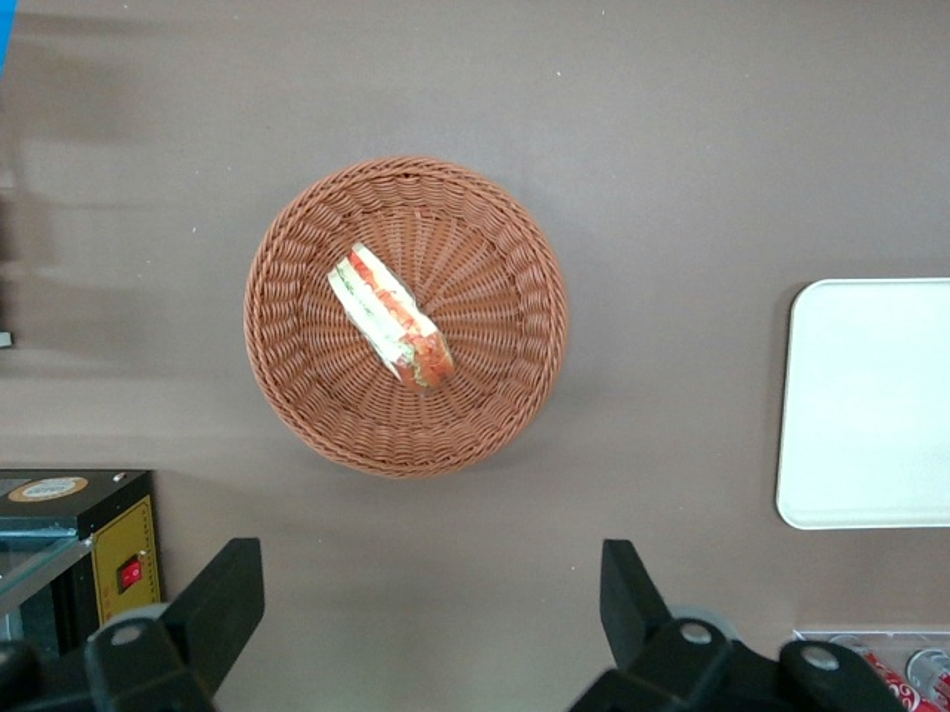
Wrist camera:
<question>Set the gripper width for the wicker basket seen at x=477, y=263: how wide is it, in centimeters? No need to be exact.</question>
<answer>The width of the wicker basket seen at x=477, y=263 is 29 centimeters.</answer>
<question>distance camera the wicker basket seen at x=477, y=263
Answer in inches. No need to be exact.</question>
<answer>Measured from the camera, the wicker basket seen at x=477, y=263 is 22 inches away.</answer>
